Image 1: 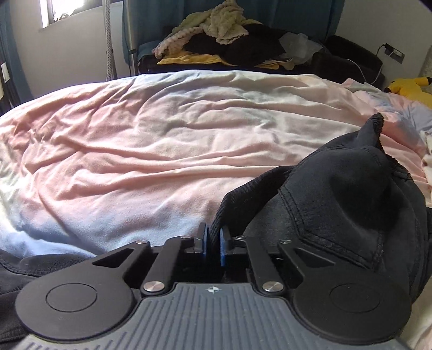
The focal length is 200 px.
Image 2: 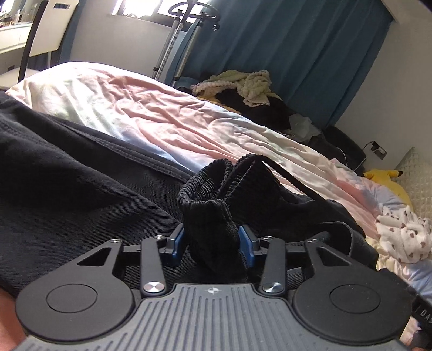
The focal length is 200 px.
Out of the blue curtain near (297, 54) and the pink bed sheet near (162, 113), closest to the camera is the pink bed sheet.
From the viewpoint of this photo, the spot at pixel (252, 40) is 128.9 cm away.
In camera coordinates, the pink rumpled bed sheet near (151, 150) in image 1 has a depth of 26.3 cm.
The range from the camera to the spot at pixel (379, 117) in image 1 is 23.9 cm.
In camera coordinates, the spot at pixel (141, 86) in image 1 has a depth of 34.2 cm.
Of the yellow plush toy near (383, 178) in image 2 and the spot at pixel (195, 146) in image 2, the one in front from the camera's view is the spot at pixel (195, 146) in image 2.
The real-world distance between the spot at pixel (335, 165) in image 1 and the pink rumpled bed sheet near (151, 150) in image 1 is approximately 22.2 cm.
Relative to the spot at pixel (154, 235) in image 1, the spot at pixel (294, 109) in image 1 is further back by 17.1 cm.
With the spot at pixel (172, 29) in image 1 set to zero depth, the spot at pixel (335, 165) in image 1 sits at -86.1 cm.
